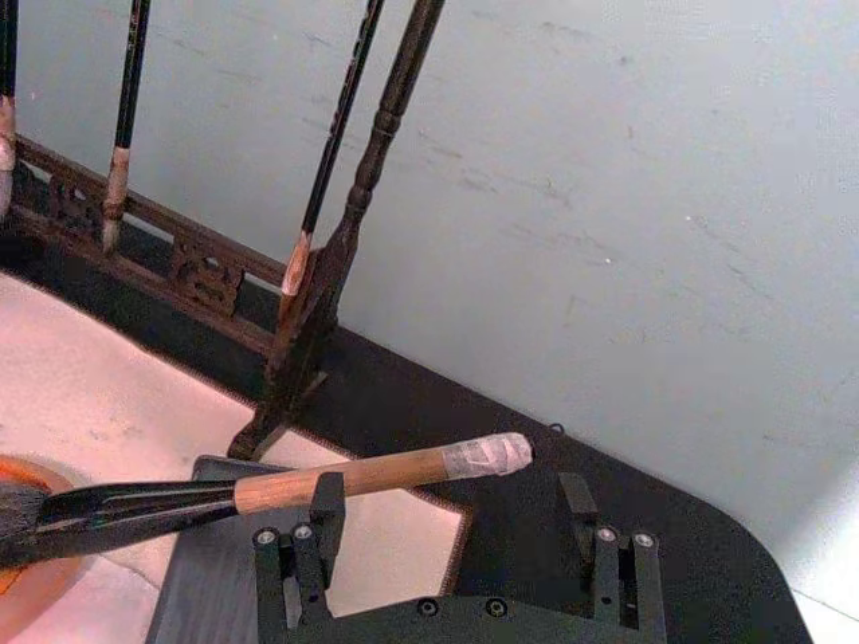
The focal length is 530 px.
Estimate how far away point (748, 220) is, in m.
0.378
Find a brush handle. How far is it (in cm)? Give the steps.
Position in the image: (499, 455)
Edges: (235, 494), (531, 449)
Size in pixels = √((531 − 235)² + (494 − 449)²) = 299 px
True size ≈ 11.4 cm
Depth = focal length × true size ÷ size in pixels = 530 × 11.4 ÷ 299 = 20.2 cm
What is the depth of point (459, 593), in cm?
28.7
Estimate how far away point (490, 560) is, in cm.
31.6
